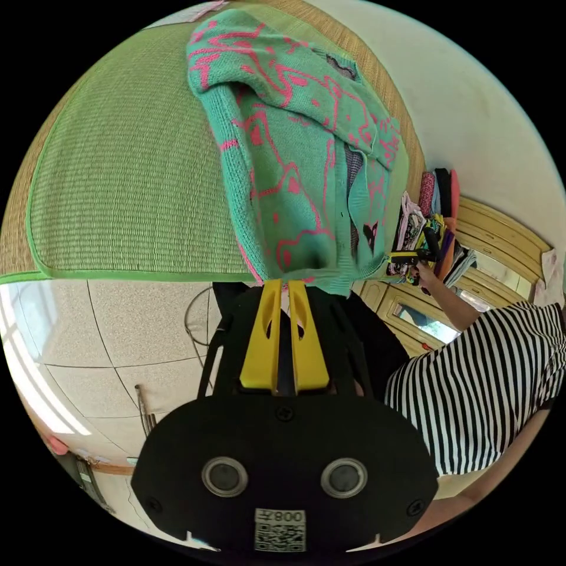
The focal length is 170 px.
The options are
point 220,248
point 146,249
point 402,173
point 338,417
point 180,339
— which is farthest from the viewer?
point 180,339

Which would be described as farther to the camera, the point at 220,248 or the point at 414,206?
the point at 414,206

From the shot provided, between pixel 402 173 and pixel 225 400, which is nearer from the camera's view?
pixel 225 400

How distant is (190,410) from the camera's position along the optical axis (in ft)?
0.15

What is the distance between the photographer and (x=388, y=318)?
1.63 m

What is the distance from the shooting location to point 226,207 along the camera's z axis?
0.20 metres

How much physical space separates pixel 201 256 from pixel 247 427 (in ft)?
0.69

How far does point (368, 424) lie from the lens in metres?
0.04

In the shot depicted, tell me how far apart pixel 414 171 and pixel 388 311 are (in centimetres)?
140.2

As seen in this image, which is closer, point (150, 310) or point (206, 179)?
point (206, 179)

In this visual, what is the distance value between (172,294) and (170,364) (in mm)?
484

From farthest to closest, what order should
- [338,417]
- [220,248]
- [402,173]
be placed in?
[402,173], [220,248], [338,417]

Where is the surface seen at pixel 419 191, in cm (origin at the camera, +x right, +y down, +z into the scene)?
(97.8, -70.6, 85.7)

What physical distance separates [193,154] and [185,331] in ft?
2.88

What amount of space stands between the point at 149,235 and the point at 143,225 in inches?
0.57

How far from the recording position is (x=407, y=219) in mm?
688

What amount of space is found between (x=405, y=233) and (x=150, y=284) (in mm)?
1273

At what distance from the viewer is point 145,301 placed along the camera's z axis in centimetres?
59.8

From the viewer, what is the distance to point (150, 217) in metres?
0.14

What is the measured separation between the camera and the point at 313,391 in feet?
0.20

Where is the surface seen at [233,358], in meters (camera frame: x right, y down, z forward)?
(-0.024, 0.032, 0.070)

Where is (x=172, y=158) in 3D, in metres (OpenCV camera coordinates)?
(-0.129, -0.146, 0.126)

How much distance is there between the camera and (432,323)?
1.25 m
